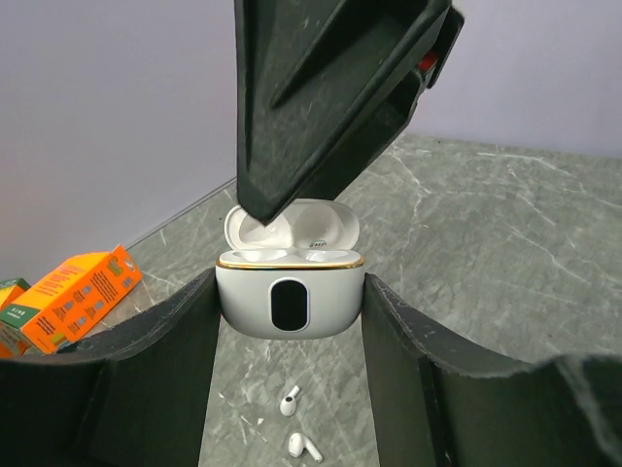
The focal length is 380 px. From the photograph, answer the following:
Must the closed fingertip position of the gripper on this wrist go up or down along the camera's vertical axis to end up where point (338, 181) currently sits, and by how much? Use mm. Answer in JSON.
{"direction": "up", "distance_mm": 43}

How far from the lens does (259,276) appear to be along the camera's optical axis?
0.128m

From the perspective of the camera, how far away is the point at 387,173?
67.5cm

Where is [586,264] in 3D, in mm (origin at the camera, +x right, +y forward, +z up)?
(302, 410, -31)

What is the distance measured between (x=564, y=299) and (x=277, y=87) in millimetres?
395

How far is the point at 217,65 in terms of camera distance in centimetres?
73.2

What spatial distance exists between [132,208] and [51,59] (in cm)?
26.2

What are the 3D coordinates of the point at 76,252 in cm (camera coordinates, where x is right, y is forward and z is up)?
(-40.7, 65.7, -2.9)

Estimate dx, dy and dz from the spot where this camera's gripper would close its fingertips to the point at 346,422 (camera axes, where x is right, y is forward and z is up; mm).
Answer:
(38, 186, -148)

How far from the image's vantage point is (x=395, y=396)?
3.49 inches

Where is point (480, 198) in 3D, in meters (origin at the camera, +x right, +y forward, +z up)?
(0.248, 0.549, 0.054)

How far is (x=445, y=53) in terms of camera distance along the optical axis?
0.468 ft

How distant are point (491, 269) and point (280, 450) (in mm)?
299

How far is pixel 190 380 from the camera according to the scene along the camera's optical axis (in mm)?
105

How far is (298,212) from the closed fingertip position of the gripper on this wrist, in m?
0.027

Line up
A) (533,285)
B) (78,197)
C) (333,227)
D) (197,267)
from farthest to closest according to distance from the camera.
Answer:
1. (78,197)
2. (197,267)
3. (533,285)
4. (333,227)

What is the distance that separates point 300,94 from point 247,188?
3.2 cm

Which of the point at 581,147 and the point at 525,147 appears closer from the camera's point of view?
the point at 581,147

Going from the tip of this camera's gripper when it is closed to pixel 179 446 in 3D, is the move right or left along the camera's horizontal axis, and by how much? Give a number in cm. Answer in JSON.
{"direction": "left", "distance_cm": 2.8}

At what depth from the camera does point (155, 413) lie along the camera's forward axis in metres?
0.082

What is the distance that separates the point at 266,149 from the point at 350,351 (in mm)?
320

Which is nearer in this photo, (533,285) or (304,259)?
(304,259)

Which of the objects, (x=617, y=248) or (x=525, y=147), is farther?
(x=525, y=147)

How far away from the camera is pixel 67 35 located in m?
0.560

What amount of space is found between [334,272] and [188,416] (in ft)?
0.199

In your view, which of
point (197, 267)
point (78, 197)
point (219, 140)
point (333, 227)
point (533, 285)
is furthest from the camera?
point (219, 140)

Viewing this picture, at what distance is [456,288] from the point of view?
16.85 inches
